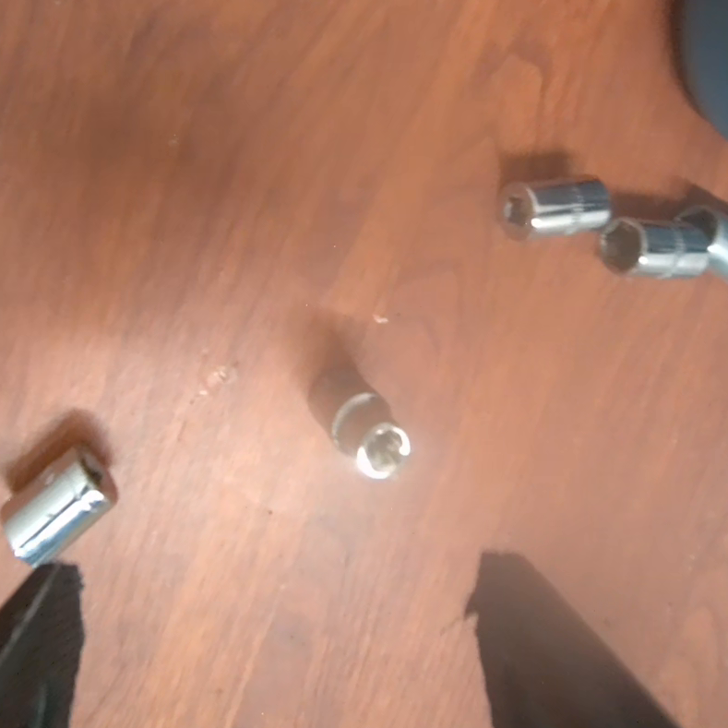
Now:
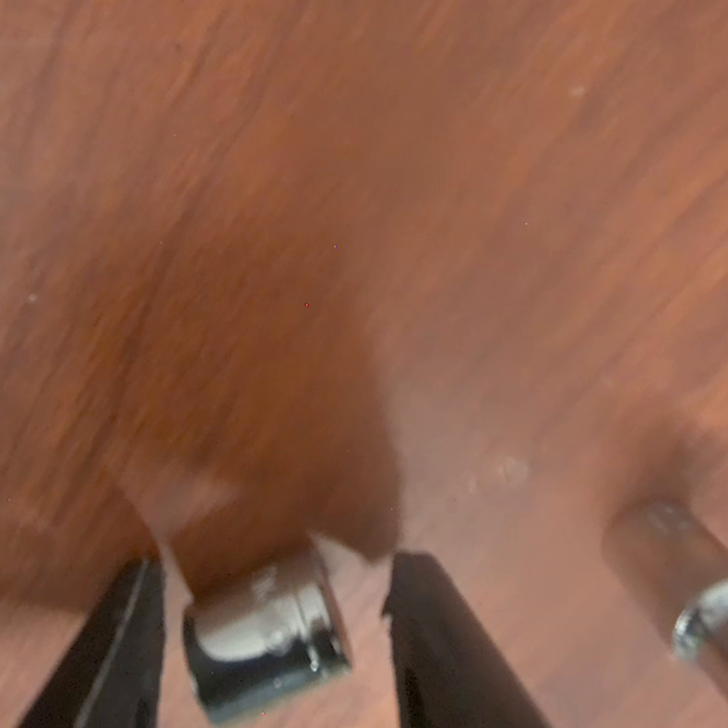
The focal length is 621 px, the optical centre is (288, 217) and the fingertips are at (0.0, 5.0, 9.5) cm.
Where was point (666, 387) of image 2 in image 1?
[306, 296]
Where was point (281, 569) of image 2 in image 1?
[59, 461]
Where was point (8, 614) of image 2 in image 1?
out of view
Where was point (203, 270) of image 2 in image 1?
out of view
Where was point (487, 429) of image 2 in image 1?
[197, 351]
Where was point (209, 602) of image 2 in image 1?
[20, 494]
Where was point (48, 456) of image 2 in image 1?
out of view
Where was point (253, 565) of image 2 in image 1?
[43, 465]
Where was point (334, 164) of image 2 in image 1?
[43, 216]
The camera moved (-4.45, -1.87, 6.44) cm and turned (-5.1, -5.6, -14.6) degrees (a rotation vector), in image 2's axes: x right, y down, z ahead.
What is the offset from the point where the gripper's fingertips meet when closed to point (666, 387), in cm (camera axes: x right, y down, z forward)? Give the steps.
Match in image 1: (306, 296)
Lens distortion: small
Corrected for the turn = (306, 296) rotated by (5.1, 5.6, 14.6) degrees = (353, 251)
Shift in x = 353 - 666 = -313 px
Pixels from centre = 353 - 288 = 65 px
Depth = (focal length · move right - pixels from centre · move ahead) / shift = (621 · (-4.45) - 65 · 6.44) / (-313) = (-2763.45 - 418.6) / (-313) = -3182.05 / (-313) = 10.2 cm
Right of the camera ≈ 6.2 cm
Down from the camera ≈ 2.6 cm
From the fingertips = (right, down, depth) - fingertips = (6.2, 2.6, 10.2) - (0.0, 5.0, 9.5) = (6.2, -2.4, 0.7) cm
Between the fingers? no
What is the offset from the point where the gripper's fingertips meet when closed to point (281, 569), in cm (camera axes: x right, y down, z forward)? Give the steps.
Match in image 1: (59, 461)
Lens distortion: small
Corrected for the turn = (59, 461) rotated by (5.1, 5.6, 14.6) degrees = (87, 339)
Shift in y = 339 - 569 = -230 px
Pixels from centre = 339 - 217 = 122 px
Depth = (focal length · move down - pixels from centre · move ahead) / shift = (621 · (-1.87) - 122 · 6.44) / (-230) = (-1161.27 - 785.68) / (-230) = -1946.95 / (-230) = 8.5 cm
Right of the camera ≈ -0.1 cm
Down from the camera ≈ 4.5 cm
From the fingertips = (right, down, depth) - fingertips = (-0.1, 4.5, 8.5) - (0.0, 5.0, 9.5) = (-0.1, -0.5, -1.0) cm
Between the fingers? yes
